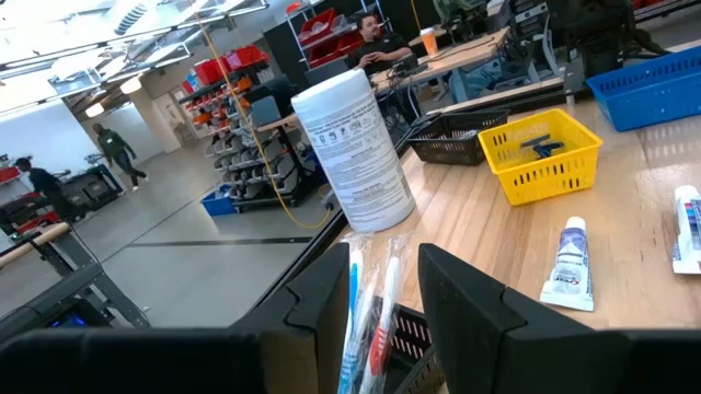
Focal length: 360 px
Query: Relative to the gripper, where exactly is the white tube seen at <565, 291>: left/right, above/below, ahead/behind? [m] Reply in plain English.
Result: Estimate: 0.163 m to the right, 0.113 m down and 0.149 m forward.
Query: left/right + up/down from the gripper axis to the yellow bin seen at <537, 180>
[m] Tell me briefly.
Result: It's 0.198 m to the right and 0.060 m down.
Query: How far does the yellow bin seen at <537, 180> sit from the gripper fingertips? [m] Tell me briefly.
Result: Around 0.356 m, I'd say.
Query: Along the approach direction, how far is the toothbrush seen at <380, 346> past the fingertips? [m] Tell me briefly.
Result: Roughly 0.110 m.
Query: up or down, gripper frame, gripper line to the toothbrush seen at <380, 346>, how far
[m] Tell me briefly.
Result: Offset is 0.133 m down.
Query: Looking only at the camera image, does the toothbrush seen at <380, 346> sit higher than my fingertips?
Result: No.
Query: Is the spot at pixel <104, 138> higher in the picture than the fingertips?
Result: Yes.
